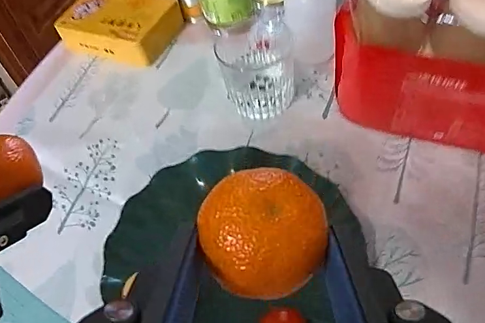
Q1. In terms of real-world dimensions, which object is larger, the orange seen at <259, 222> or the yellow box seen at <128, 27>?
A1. the yellow box

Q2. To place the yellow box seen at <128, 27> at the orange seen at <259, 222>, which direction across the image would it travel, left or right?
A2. right

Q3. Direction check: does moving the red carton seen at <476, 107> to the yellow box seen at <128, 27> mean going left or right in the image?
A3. left

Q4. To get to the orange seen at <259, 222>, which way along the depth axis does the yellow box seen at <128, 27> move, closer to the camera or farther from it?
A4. closer

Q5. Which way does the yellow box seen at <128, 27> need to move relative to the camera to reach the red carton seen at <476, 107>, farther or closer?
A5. closer

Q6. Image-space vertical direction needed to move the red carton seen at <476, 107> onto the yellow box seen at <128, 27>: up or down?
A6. up

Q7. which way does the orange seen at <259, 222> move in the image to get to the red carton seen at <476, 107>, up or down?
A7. up

